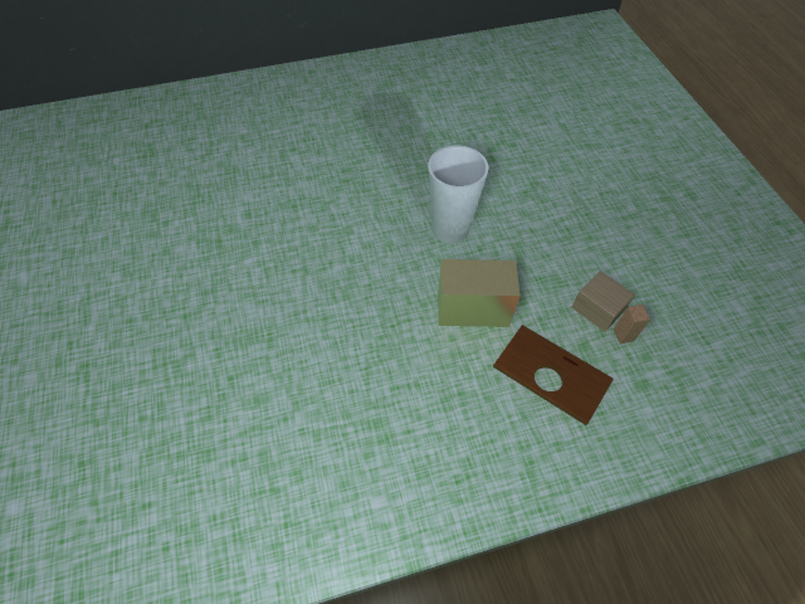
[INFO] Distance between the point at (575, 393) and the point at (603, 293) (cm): 12
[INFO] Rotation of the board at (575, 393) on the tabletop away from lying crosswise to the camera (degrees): 36
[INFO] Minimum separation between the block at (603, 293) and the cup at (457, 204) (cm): 16
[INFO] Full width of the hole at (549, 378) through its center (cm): 3
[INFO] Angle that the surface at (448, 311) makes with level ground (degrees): 90
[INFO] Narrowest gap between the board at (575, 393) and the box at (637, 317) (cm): 5
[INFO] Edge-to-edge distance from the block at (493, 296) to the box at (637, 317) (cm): 12
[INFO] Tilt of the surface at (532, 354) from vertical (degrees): 90
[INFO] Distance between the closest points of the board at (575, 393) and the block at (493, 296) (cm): 1
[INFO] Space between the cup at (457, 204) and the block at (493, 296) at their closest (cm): 7
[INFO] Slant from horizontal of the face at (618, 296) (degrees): 0
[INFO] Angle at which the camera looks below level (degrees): 58
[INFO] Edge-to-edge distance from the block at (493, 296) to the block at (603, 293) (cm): 8
